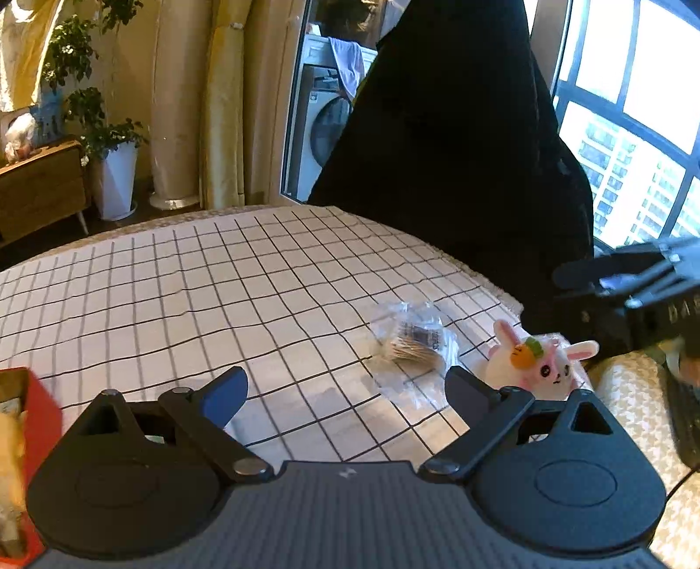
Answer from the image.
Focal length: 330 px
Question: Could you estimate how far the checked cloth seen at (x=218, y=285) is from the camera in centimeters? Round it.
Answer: 42 centimetres

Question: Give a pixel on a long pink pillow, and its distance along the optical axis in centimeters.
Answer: I can't spot any long pink pillow.

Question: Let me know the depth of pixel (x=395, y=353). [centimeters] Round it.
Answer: 35 centimetres

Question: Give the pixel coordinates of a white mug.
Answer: I don't see the white mug anywhere in the frame.

